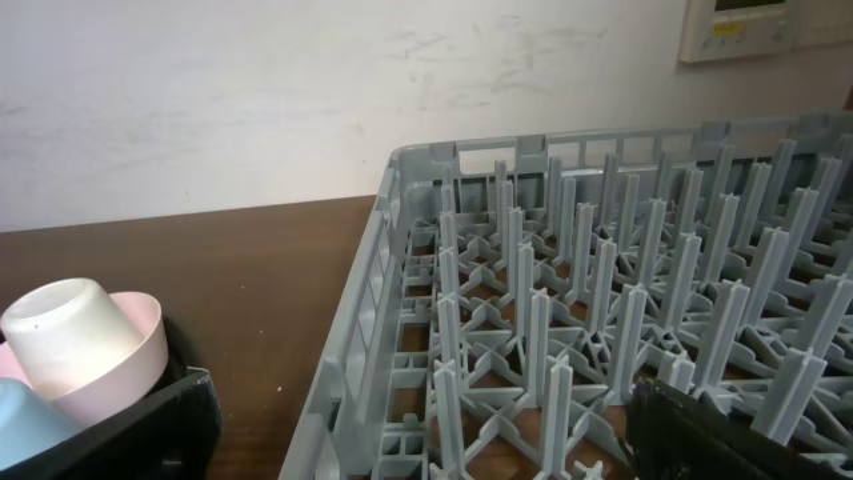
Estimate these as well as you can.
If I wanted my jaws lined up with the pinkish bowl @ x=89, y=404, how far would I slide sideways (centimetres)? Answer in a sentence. With respect to the gripper tips, the lateral displacement of the pinkish bowl @ x=89, y=404 is 23.2 centimetres left.
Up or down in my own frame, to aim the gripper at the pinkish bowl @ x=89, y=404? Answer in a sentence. In the gripper's frame, the vertical direction toward the pinkish bowl @ x=89, y=404 is down.
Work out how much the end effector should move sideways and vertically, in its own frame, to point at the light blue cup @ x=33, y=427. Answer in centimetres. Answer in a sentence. To center the light blue cup @ x=33, y=427 on the tool axis, the gripper moves 21.0 centimetres left and 11.8 centimetres down.
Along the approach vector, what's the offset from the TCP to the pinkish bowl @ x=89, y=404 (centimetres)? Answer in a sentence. The approach depth from the fingertips to the pinkish bowl @ x=89, y=404 is about 14.9 centimetres.
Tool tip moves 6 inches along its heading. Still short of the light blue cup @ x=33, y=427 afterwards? No
